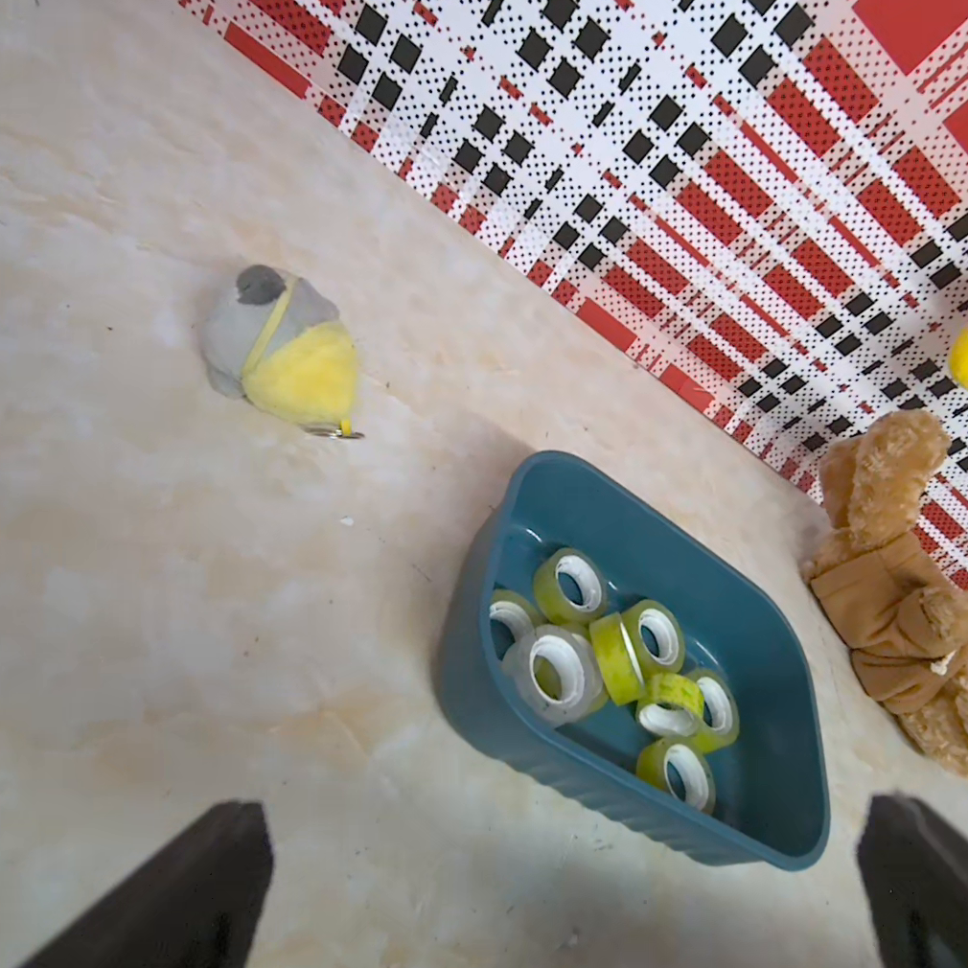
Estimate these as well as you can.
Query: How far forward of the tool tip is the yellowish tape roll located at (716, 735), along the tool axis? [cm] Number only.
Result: 23.5
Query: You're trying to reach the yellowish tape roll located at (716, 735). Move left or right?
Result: right
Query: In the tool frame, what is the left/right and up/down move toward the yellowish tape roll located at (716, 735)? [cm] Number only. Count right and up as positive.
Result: 9.9, -24.3
